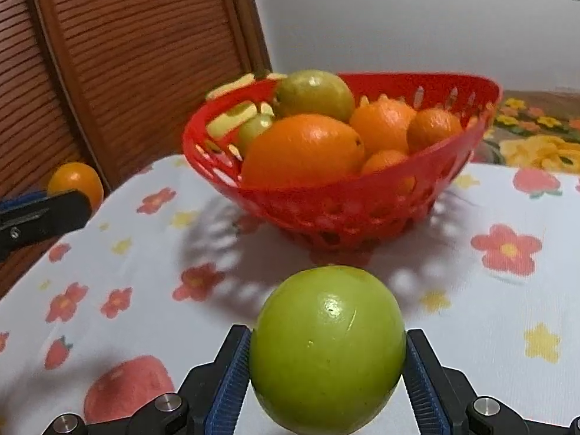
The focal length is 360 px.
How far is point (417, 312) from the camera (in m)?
0.220
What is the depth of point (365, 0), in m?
1.751
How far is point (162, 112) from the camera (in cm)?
94.0
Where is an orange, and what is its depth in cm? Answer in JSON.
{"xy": [75, 183], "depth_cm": 14.0}
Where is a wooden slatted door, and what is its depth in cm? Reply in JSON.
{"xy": [71, 27], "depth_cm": 60.2}
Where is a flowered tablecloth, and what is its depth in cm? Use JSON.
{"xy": [542, 321], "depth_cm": 19.2}
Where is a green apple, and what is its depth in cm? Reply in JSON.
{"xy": [328, 351], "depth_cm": 9.7}
